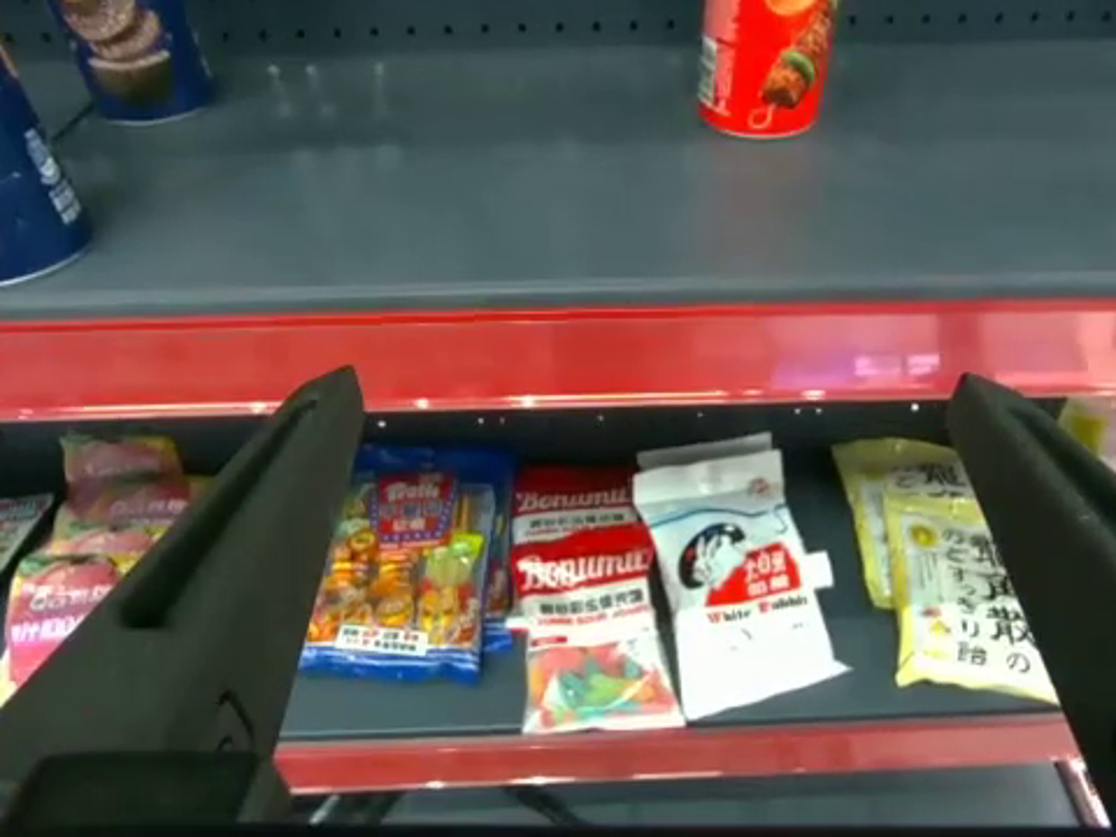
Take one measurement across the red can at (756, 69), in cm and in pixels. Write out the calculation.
Physical size ≈ 6.4 cm
Opposite edges: (703, 69), (826, 69)
Apparent size = 826 - 703 = 123 px
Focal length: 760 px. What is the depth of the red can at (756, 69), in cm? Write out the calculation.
Distance from the camera = focal length * physical size / apparent size = 760 * 6.4 / 123 = 39.5 cm
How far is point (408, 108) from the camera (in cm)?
45.0
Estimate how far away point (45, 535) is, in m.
0.737
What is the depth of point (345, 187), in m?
0.377
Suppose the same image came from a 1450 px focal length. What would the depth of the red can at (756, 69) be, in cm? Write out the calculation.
Distance from the camera = focal length * physical size / apparent size = 1450 * 6.4 / 123 = 75.4 cm
